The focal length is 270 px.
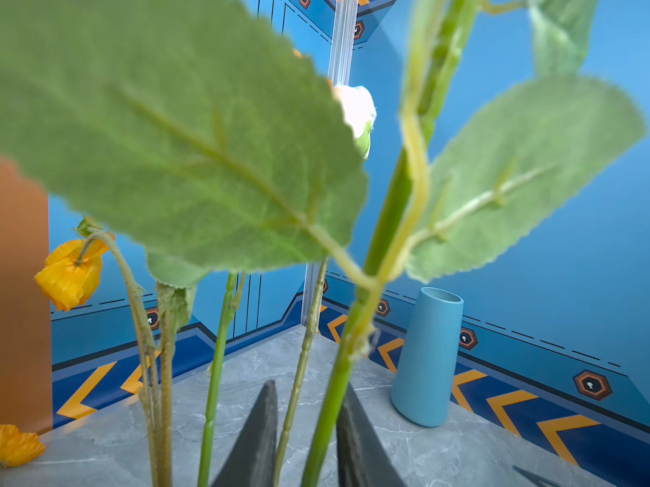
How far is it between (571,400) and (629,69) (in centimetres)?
53.4

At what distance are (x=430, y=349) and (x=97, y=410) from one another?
56.0 centimetres

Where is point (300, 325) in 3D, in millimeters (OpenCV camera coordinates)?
(-79, 230, 820)

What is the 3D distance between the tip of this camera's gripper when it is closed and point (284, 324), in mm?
734

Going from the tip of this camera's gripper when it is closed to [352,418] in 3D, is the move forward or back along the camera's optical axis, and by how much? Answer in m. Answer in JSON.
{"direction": "back", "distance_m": 0.019}

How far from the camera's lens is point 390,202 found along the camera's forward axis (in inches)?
3.02

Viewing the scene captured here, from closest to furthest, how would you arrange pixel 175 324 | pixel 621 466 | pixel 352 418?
1. pixel 352 418
2. pixel 175 324
3. pixel 621 466

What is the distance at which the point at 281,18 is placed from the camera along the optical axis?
600 millimetres

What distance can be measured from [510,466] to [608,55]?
0.645 metres

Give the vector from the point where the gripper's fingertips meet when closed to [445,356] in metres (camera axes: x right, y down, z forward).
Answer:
(0.210, 0.131, 0.387)

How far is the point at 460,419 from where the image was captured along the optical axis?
53.3 centimetres

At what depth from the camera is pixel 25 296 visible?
343 mm

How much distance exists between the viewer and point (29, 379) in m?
0.360

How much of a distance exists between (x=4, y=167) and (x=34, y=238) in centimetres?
8.8

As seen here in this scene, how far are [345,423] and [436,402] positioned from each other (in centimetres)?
50.4

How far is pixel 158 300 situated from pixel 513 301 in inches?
25.39

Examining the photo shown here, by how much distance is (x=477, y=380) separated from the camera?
618mm

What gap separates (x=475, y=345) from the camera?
2.025ft

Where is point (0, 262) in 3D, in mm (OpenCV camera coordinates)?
(-412, 23, 318)

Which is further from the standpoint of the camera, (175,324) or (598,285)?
(598,285)

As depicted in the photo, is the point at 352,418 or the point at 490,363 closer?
the point at 352,418

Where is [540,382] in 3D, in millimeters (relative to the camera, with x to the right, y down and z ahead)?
(410, 249, 557)

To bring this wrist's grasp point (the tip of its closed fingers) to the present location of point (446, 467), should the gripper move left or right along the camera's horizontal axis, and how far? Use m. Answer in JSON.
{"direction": "right", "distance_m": 0.189}

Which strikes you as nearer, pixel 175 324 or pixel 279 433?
pixel 175 324

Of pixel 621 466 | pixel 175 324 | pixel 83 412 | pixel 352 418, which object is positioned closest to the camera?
pixel 352 418

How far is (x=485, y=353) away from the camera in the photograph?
608 millimetres

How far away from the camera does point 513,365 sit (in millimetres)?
580
